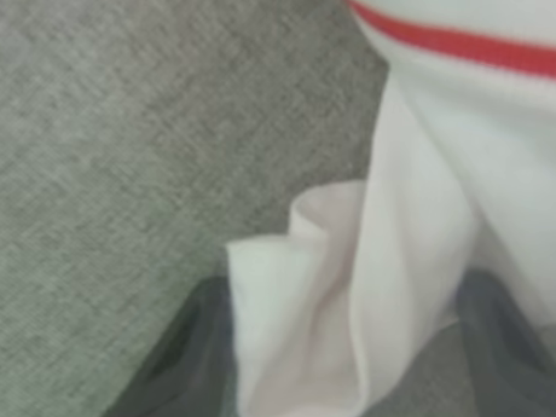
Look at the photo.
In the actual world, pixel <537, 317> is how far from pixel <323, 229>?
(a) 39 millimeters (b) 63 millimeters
a
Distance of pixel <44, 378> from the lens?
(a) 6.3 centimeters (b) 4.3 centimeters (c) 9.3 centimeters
c
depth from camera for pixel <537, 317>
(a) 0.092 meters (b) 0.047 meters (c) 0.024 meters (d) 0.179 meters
a
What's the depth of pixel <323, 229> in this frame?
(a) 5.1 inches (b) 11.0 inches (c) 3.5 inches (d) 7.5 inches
c
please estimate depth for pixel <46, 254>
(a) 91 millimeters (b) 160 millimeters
a
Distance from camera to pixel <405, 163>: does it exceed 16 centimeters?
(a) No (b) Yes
a
